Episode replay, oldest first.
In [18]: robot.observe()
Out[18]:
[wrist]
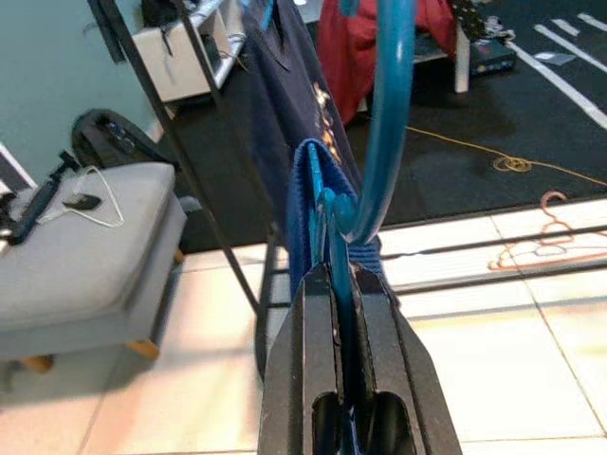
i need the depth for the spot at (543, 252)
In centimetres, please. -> 97.5
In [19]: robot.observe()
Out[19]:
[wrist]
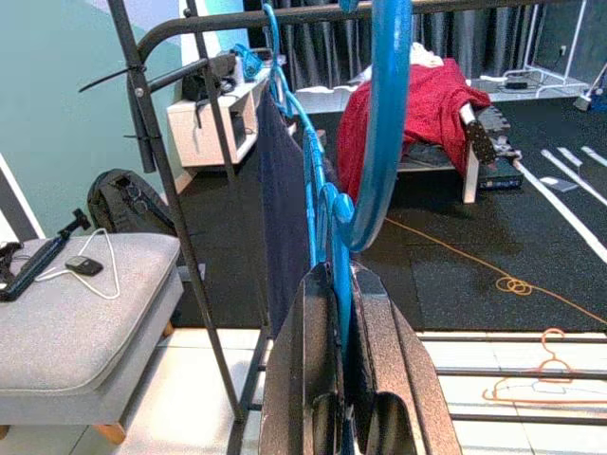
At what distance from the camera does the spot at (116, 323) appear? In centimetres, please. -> 82.3
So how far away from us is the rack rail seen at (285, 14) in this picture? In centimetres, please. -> 44.2
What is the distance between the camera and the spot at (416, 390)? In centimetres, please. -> 6.8
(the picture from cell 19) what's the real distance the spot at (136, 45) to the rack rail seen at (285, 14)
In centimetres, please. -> 19.3
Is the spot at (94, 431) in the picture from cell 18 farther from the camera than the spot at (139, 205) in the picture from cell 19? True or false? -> false
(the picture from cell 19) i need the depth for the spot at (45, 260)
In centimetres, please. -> 100.5
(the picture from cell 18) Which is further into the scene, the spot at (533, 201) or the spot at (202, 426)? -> spot at (533, 201)
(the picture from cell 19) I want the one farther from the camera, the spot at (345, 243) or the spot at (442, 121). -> spot at (442, 121)
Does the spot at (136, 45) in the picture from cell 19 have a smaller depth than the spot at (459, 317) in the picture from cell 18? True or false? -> true
